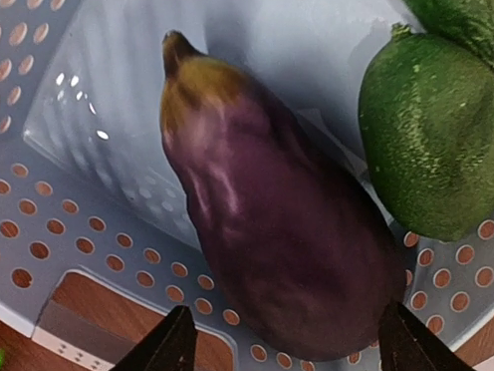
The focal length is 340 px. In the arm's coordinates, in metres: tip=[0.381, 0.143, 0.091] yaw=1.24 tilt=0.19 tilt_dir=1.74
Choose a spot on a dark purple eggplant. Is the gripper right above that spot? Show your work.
Dark purple eggplant: at (303, 256)
Spot straight below the gripper: (279, 294)
Gap right in the picture ≈ 0.009 m
Gap up in the picture ≈ 0.015 m
Picture right, in the arm's axes = (cos(yaw), sin(yaw)) = (cos(1.24), sin(1.24)) = (0.325, 0.946)
Picture up, in the arm's axes = (-sin(yaw), cos(yaw)) = (-0.946, 0.325)
Move = gap right * picture right + gap up * picture up = 0.009 * (0.325, 0.946) + 0.015 * (-0.946, 0.325) = (-0.011, 0.013) m
New position = tip + move = (0.381, 0.143) + (-0.011, 0.013) = (0.370, 0.156) m
Length of the move = sqrt((-0.011)^2 + 0.013^2) = 0.017 m
Lined up (within 0.02 m)? 0.017 < 0.02, so yes
